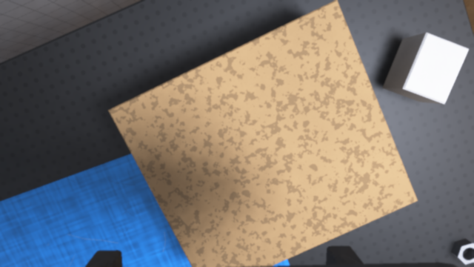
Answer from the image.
Which gripper-frame move puts the fingers right at the block at 425,68, in millimeters? Answer in a sentence. That's 132 mm right, 78 mm up and 95 mm forward.
how much the gripper must go left-right, up-down and front-back for touching the point at 61,153, in millimeters? Answer in a sentence. Shift 125 mm left, 15 mm up and 131 mm forward.
What side-to-side motion aligns the claw with the box at 268,146, in millimeters? Answer in a sentence. It's 26 mm right.
